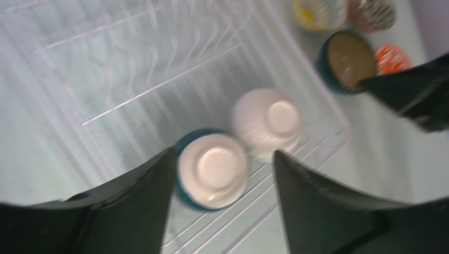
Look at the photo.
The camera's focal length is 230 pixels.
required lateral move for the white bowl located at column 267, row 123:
right
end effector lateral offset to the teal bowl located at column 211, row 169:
left 1.5 centimetres
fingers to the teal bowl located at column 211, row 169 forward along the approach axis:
5.2 centimetres
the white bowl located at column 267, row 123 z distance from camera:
30.7 centimetres
